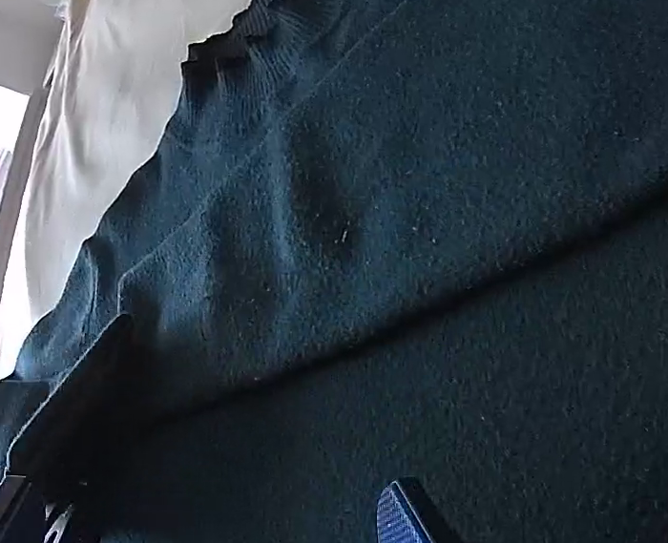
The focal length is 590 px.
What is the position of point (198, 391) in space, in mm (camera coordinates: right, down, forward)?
(-60, 53, 252)

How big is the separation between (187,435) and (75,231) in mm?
330

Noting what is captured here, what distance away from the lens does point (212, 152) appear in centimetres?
32.8

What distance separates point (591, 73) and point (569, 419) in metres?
0.09

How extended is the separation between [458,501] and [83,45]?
35.97 inches

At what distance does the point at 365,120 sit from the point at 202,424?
14.5cm

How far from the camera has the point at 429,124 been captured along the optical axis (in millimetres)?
192

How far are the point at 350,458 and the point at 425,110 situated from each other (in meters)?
0.12

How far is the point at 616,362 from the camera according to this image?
0.416 ft

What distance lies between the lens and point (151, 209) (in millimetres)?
364

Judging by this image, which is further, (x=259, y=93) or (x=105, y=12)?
(x=105, y=12)

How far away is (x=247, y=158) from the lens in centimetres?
28.1

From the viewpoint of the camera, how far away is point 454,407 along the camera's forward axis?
158 millimetres

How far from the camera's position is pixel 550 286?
14.7 centimetres

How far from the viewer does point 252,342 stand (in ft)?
0.77

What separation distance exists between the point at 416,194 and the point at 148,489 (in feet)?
0.63

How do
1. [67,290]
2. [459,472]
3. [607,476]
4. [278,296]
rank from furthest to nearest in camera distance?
1. [67,290]
2. [278,296]
3. [459,472]
4. [607,476]

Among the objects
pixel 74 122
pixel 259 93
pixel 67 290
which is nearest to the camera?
pixel 259 93

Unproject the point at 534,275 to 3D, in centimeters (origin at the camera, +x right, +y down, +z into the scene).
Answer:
(5.4, 0.0, 15.2)

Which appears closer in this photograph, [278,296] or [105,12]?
[278,296]

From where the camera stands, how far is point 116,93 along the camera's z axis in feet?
1.80

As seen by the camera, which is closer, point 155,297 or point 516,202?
point 516,202

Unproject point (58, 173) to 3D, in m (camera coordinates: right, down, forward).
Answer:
(-0.324, -0.125, 0.645)
